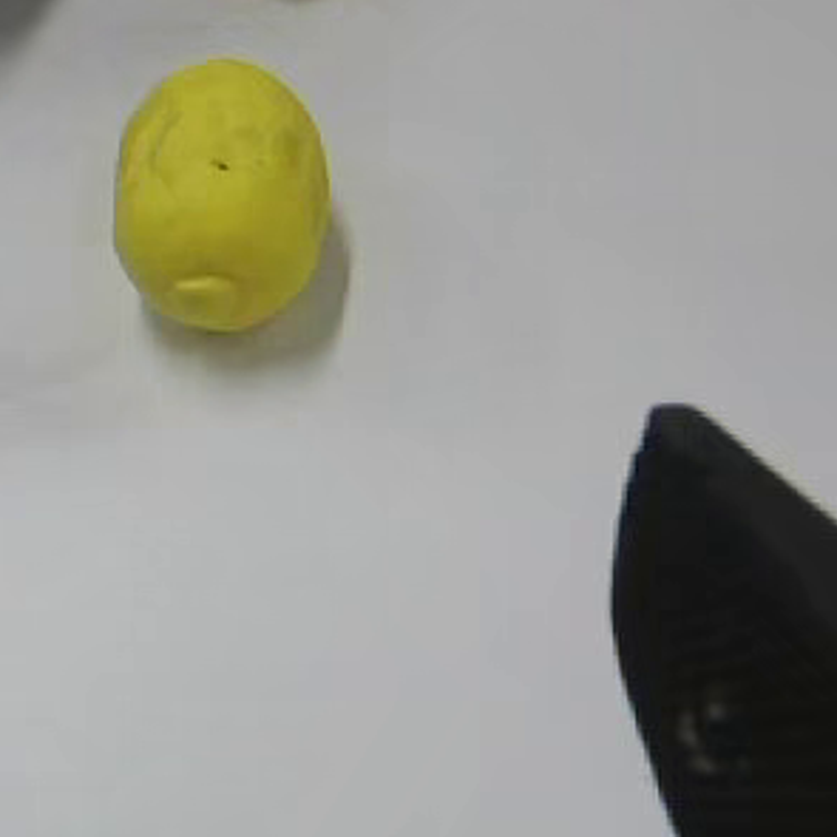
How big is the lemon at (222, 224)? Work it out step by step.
Real size ≈ 7.2 cm
Opposite edges: (222, 61), (222, 330)
Size in the image = 330 - 61 = 269 px
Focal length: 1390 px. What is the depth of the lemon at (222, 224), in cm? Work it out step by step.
Depth = focal length · real size / size in the image = 1390 · 7.2 / 269 = 37.2 cm
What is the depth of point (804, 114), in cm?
43.9
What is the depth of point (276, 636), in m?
0.332
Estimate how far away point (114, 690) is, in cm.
32.4
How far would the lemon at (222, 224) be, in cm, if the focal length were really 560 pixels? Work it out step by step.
Depth = focal length · real size / size in the image = 560 · 7.2 / 269 = 15.0 cm
